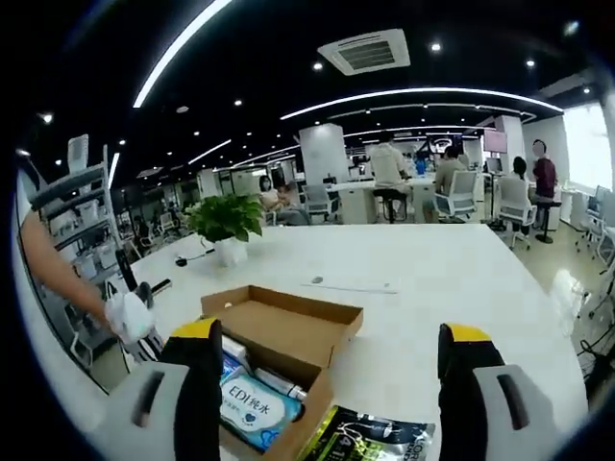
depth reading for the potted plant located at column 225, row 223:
74.6 cm.
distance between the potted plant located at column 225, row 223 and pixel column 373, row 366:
71.7 cm.
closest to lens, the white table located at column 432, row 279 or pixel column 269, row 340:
Pixel column 269, row 340.
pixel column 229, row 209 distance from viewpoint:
75.7 cm.
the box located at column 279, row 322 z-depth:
37.3 cm.
